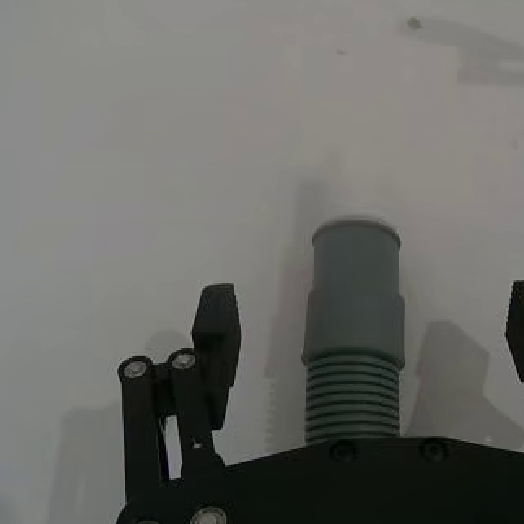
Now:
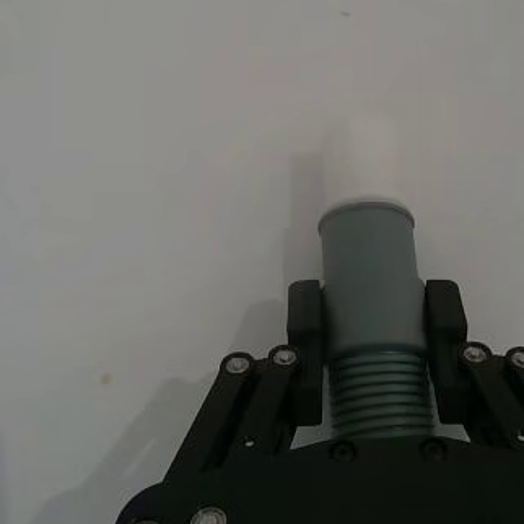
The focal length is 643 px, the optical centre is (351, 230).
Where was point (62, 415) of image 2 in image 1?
[97, 428]
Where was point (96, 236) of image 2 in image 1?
[121, 265]
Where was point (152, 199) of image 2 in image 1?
[171, 228]
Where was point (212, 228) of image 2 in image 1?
[227, 252]
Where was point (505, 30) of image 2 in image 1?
[487, 58]
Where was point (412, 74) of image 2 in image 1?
[403, 102]
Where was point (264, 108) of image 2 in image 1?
[269, 141]
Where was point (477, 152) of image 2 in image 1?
[466, 169]
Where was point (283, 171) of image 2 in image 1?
[290, 197]
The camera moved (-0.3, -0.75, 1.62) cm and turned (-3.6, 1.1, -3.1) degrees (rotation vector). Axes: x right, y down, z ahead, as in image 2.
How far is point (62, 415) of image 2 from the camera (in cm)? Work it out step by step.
Same point in image 1: (97, 428)
Lens distortion: small
With the camera's turn undone = (97, 428) rotated by (3.6, -1.1, 3.1) degrees = (78, 372)
Disparity in y = 372 − 415 = -43 px
Pixels from centre = 372 − 230 = 142 px
Depth = (focal length × move down − pixels from centre × move ahead) ÷ disparity = (643 × (-0.75) − 142 × 1.62) ÷ (-43) = (-482.25 − 230.04) ÷ (-43) = -712.29 ÷ (-43) = 16.6 cm
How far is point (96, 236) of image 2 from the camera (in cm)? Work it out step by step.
Same point in image 1: (121, 265)
Lens distortion: small
With the camera's turn undone = (121, 265) rotated by (3.6, -1.1, 3.1) degrees = (107, 212)
Disparity in y = 212 − 236 = -24 px
Pixels from centre = 212 − 230 = -18 px
Depth = (focal length × move down − pixels from centre × move ahead) ÷ disparity = (643 × (-0.75) − (-18) × 1.62) ÷ (-24) = (-482.25 − (-29.16)) ÷ (-24) = -453.09 ÷ (-24) = 18.9 cm
